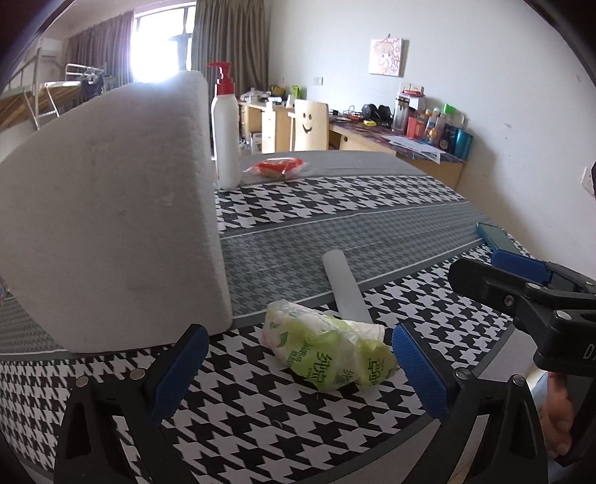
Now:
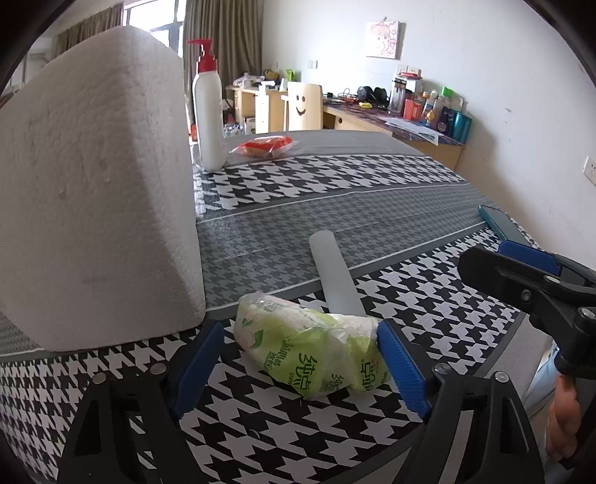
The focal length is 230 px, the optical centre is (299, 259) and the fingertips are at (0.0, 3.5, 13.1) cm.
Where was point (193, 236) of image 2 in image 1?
[220, 252]
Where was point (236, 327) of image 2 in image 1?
[264, 330]
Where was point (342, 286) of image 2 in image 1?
[351, 298]
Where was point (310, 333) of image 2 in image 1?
[327, 335]
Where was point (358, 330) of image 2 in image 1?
[367, 334]
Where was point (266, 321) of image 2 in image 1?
[290, 324]
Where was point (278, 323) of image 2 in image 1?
[300, 326]
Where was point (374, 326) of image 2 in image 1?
[381, 331]
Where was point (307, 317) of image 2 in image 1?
[324, 322]
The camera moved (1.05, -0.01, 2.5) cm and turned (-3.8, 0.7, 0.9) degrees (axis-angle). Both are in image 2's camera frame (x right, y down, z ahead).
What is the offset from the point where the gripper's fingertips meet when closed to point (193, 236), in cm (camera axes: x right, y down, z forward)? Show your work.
Same point in image 1: (220, 252)
Lens distortion: too large to triangulate
Estimated depth ≈ 15.1 cm
Right of the camera ≈ -7.6 cm
Down from the camera ≈ -1.7 cm
From the fingertips = (right, down, depth) - fingertips = (-7.6, -1.7, 15.1) - (0.0, 3.5, 13.1) = (-7.6, -5.2, 2.0) cm
If I closed now, would that point be between the fingertips? no
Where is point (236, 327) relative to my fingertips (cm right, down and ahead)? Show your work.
Same point in image 1: (264, 330)
Lens distortion: small
Without the rotation = (264, 330) rotated by (3.8, -0.7, -0.9) degrees = (263, 314)
Disparity in x = 263 - 236 = 27 px
Pixels from centre = 263 - 299 = -36 px
Depth = (focal length · move right - pixels from centre · move ahead) / disparity = (230 · 1.05 - (-36) · 2.5) / 27 = (241.5 - (-90)) / 27 = 331.5 / 27 = 12.3 cm
Right of the camera ≈ -3.6 cm
Down from the camera ≈ 3.8 cm
From the fingertips = (right, down, depth) - fingertips = (-3.6, 3.8, 12.3) - (0.0, 3.5, 13.1) = (-3.6, 0.3, -0.8) cm
If I closed now, would that point be between the fingertips? maybe
